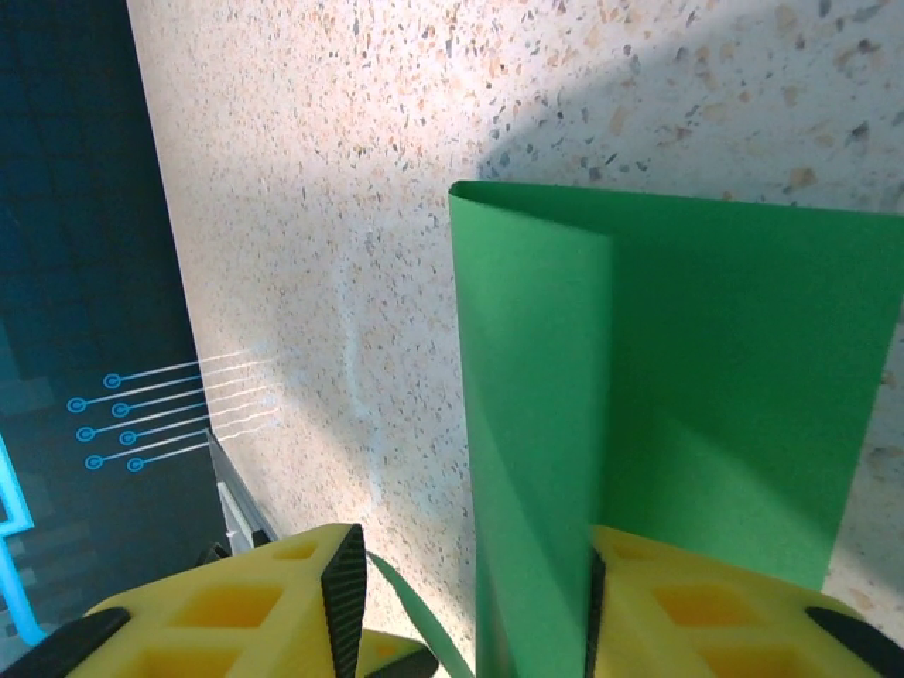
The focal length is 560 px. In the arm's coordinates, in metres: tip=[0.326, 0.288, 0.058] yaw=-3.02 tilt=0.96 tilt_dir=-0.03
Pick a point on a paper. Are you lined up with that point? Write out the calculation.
Paper: pixel (705, 367)
Going straight down, the gripper lands at: (629, 467)
Error right in the image: about 0.012 m
Error up in the image: about 0.026 m
Image right, in the arm's axes = (cos(yaw), sin(yaw)) = (cos(-3.02), sin(-3.02)) = (-0.993, -0.121)
Image up, in the arm's axes = (-sin(yaw), cos(yaw)) = (0.121, -0.993)
Move = error right * image right + error up * image up = 0.012 * (-0.993, -0.121) + 0.026 * (0.121, -0.993) = (-0.009, -0.027) m
Goal = tip + move = (0.326, 0.288) + (-0.009, -0.027) = (0.317, 0.261) m
Distance to move = sqrt((-0.009)^2 + (-0.027)^2) = 0.028 m
Lined up (within 0.02 m)? 0.028 >= 0.02, so no
